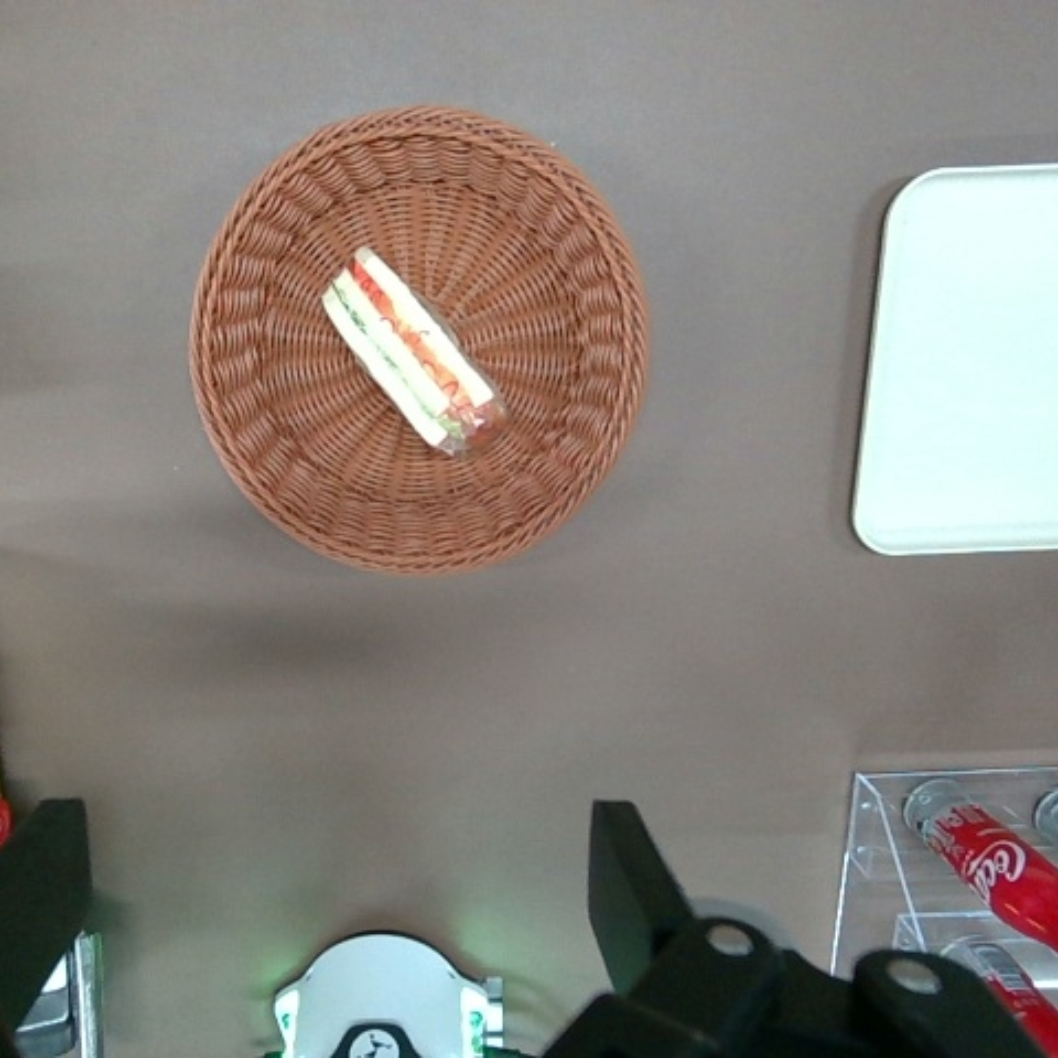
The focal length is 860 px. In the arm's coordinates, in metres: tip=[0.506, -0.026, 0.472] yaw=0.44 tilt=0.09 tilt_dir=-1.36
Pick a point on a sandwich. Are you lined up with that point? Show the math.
Sandwich: at (408, 355)
Where the gripper would land: (402, 450)
Error right in the image ~ 0.007 m
Error up in the image ~ 0.070 m
Image right, in the arm's axes = (cos(yaw), sin(yaw)) = (cos(0.44), sin(0.44)) = (0.905, 0.426)
Image up, in the arm's axes = (-sin(yaw), cos(yaw)) = (-0.426, 0.905)
Move = error right * image right + error up * image up = 0.007 * (0.905, 0.426) + 0.070 * (-0.426, 0.905) = (-0.023, 0.066) m
Goal = tip + move = (0.506, -0.026) + (-0.023, 0.066) = (0.483, 0.040) m
Distance to move = sqrt((-0.023)**2 + 0.066**2) = 0.070 m
Lined up (within 0.02 m)? 0.070 >= 0.02, so no
